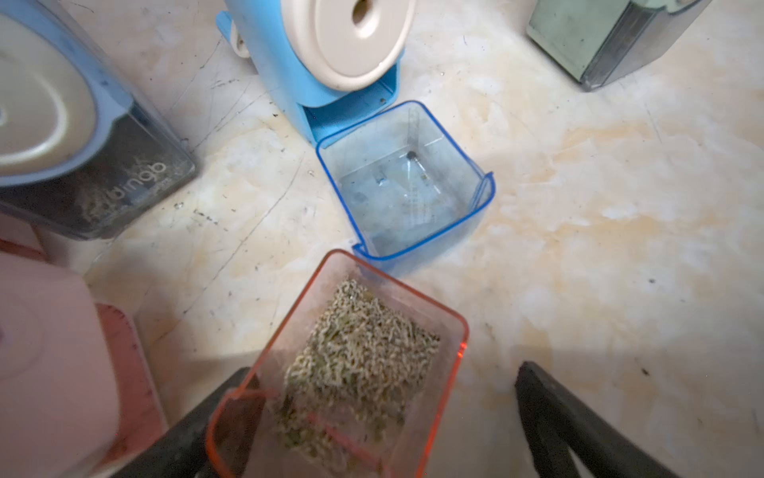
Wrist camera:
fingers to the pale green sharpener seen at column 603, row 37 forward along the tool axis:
10 centimeters.
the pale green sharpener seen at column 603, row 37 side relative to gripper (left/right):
Right.
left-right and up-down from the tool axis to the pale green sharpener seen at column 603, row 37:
Right: 11 centimeters, then up: 11 centimeters.
